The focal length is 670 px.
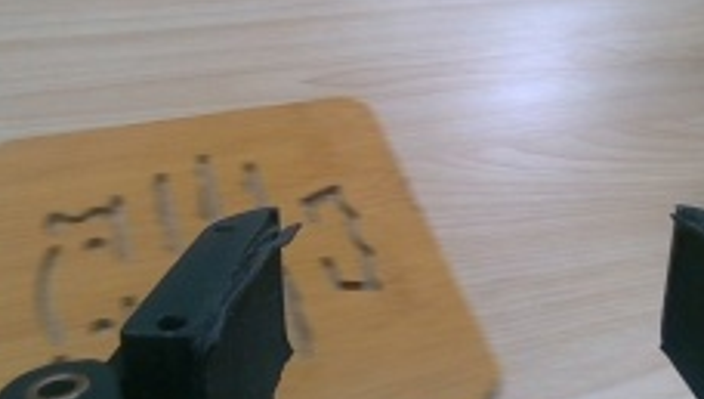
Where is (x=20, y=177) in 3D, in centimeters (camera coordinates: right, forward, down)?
(-11.1, 23.4, -0.7)

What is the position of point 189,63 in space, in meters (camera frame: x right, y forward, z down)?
(-0.067, 0.287, -0.056)

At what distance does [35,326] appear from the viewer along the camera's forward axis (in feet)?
0.643

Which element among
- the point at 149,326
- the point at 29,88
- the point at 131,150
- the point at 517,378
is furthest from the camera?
the point at 29,88

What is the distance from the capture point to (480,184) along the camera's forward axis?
0.250 m

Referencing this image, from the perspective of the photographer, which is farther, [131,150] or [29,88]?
[29,88]

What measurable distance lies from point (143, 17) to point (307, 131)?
0.345 feet

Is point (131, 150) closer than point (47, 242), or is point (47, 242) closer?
point (47, 242)

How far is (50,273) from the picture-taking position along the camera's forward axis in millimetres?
208

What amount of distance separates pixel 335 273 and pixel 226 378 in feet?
0.470

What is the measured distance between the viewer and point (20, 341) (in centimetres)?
19.3

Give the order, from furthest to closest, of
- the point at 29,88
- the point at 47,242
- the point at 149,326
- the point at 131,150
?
the point at 29,88 → the point at 131,150 → the point at 47,242 → the point at 149,326

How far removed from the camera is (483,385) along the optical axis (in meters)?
0.189

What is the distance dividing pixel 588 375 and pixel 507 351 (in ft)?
0.083

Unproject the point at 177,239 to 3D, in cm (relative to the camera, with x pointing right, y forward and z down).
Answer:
(-5.5, 22.0, 1.3)

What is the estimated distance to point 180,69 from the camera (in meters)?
0.284

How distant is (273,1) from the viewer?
325 mm

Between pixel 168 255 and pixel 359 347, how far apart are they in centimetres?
6.8

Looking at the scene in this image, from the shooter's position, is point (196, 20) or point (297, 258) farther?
point (196, 20)

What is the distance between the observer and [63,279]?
0.207 meters

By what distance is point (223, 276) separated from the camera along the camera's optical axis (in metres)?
0.077

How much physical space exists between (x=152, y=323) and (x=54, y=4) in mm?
283

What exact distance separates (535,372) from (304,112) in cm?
13.2
